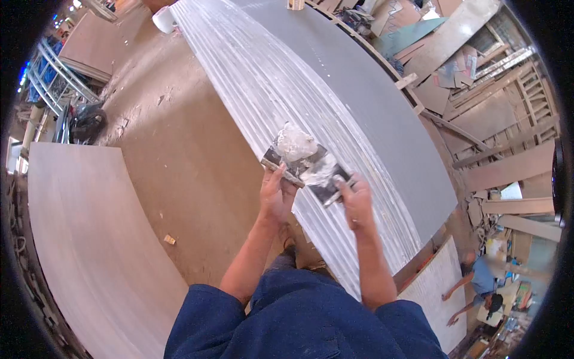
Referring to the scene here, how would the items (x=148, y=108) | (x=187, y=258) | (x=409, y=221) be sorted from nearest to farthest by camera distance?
(x=409, y=221) < (x=187, y=258) < (x=148, y=108)

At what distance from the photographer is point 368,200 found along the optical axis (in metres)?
0.350

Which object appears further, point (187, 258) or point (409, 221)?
point (187, 258)

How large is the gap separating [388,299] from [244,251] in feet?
1.166

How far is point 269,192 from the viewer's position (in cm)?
35.8

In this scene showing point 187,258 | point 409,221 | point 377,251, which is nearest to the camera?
point 377,251

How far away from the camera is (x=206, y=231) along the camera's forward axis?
1.352m

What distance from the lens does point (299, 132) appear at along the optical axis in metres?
0.366

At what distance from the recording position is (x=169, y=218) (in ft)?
4.283

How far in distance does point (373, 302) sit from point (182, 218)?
1471 mm

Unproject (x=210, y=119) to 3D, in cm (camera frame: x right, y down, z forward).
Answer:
(-67.5, -53.5, 146.7)

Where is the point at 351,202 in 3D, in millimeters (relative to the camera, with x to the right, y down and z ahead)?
(125, 43, 339)

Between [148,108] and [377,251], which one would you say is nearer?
[377,251]

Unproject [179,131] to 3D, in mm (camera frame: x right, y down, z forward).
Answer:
(-960, -434, 1397)

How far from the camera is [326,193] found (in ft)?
1.245

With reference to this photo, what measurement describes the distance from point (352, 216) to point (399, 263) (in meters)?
0.509

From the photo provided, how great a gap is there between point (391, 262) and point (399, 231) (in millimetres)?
134

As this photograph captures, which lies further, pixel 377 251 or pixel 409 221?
pixel 409 221

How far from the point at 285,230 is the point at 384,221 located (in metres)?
0.823

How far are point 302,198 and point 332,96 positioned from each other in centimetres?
42.0

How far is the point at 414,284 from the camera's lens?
99.3cm

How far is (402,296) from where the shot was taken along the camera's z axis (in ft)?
3.240

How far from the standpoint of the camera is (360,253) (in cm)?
35.4
